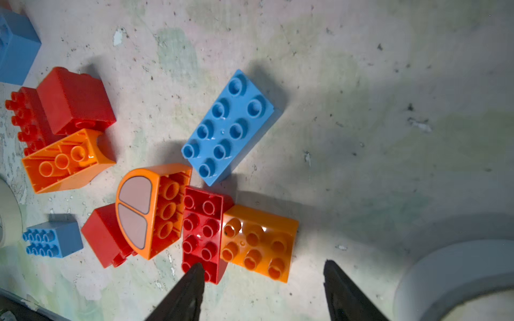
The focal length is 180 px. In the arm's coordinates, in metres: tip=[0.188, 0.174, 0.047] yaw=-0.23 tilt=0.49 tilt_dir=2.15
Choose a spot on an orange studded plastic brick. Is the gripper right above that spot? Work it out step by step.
Orange studded plastic brick: pixel (259, 234)
Going straight down, the gripper lands at: (271, 248)
Offset right in the picture ≈ -0.007 m
Offset up in the picture ≈ 0.008 m
Picture right, in the arm's axes = (cos(yaw), sin(yaw)) = (cos(-0.23), sin(-0.23)) = (0.974, -0.228)
Picture up, in the arm's axes = (-sin(yaw), cos(yaw)) = (0.228, 0.974)
Move = offset right * picture right + offset up * picture up = -0.007 * (0.974, -0.228) + 0.008 * (0.228, 0.974) = (-0.005, 0.009) m
Goal = tip + move = (0.188, 0.174) + (-0.005, 0.009) = (0.183, 0.183) m
Length of the move = sqrt((-0.005)^2 + 0.009^2) = 0.010 m
Lined up (within 0.02 m)? 0.010 < 0.02, so yes
